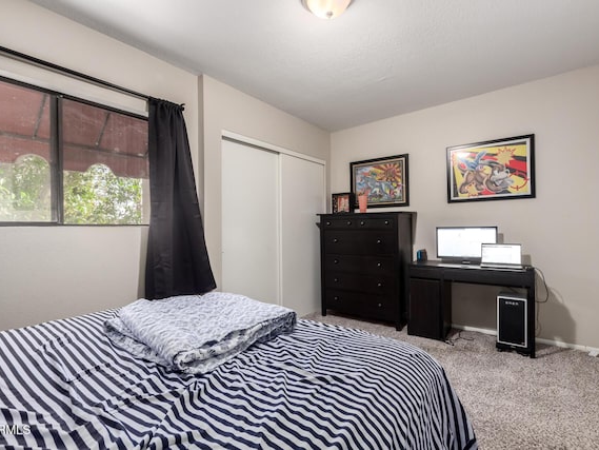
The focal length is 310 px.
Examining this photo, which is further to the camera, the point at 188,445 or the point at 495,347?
the point at 495,347

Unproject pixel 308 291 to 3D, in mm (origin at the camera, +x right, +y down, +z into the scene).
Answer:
(118, 847, 3949)

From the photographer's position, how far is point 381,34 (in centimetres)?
217

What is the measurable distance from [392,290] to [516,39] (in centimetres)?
236

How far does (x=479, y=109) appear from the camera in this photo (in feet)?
10.7

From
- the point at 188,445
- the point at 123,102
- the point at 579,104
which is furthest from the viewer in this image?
the point at 579,104

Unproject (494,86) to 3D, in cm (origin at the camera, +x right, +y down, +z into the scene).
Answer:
(189, -134, 305)

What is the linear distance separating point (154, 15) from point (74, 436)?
7.34 feet

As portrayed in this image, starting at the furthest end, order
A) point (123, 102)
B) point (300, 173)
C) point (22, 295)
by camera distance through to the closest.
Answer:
1. point (300, 173)
2. point (123, 102)
3. point (22, 295)

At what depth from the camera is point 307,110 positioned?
357 cm

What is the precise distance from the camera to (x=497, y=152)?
3.14m

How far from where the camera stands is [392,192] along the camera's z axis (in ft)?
12.5

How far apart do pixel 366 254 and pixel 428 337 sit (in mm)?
1025

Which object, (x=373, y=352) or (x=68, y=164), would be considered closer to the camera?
(x=373, y=352)

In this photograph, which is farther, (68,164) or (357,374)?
(68,164)

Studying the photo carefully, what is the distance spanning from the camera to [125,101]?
226 centimetres

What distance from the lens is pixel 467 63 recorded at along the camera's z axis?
2.60 metres

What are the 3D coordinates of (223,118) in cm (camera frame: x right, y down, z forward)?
(-72, -100, 289)

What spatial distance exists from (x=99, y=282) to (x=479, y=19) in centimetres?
307

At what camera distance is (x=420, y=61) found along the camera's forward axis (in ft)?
8.37

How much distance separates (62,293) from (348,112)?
10.6 ft

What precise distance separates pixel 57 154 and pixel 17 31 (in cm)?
70

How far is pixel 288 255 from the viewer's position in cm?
368
